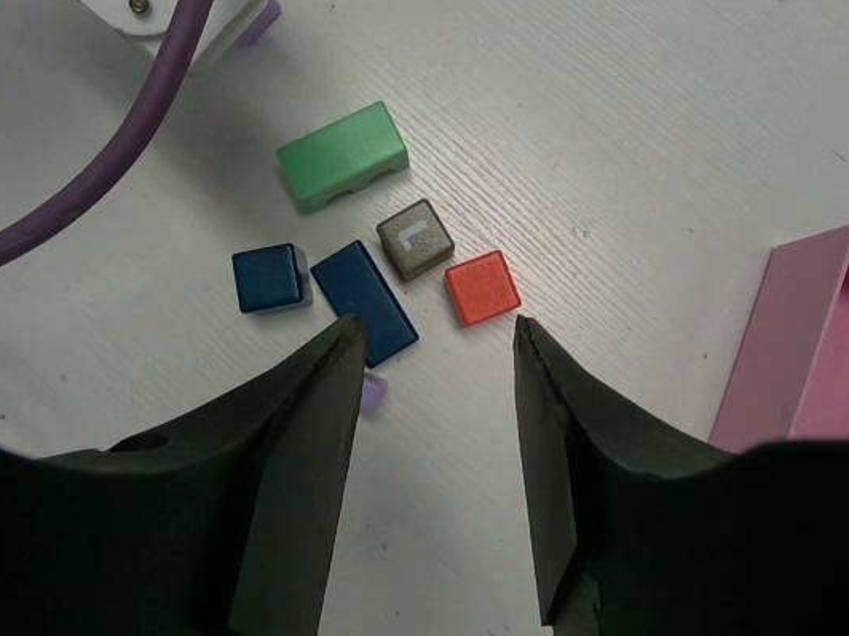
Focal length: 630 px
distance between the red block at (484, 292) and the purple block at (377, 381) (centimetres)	7
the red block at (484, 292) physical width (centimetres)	3
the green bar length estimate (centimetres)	6
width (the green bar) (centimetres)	4
